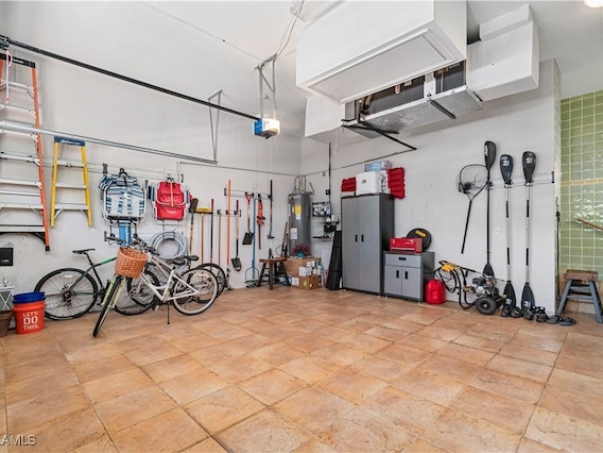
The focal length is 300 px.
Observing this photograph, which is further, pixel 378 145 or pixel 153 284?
pixel 378 145

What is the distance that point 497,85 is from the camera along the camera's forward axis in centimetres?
389

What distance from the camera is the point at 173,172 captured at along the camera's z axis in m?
5.95

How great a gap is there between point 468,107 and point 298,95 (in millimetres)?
2932

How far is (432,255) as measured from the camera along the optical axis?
18.8 ft

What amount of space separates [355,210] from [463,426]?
4.76 meters

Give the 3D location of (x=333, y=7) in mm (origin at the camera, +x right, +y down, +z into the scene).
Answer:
(368, -2475, 3437)

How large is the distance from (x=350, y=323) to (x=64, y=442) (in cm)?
313

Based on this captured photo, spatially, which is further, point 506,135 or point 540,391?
point 506,135

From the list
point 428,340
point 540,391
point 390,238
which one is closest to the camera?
point 540,391

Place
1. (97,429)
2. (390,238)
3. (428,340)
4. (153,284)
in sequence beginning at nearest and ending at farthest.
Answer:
(97,429) → (428,340) → (153,284) → (390,238)

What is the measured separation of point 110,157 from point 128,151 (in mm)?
315

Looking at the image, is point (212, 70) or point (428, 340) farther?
point (212, 70)

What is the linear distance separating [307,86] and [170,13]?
1810mm

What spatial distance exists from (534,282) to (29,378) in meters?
6.30

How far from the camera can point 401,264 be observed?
18.5 ft

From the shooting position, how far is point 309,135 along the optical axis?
239 inches

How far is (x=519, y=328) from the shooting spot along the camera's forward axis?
12.9 ft

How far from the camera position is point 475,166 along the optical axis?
5320mm

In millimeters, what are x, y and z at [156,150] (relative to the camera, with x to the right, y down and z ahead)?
(-2689, -1412, 5643)

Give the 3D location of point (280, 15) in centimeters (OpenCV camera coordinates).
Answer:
(-25, -251, 361)

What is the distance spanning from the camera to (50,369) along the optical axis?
110 inches

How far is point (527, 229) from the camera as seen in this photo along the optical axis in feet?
15.5
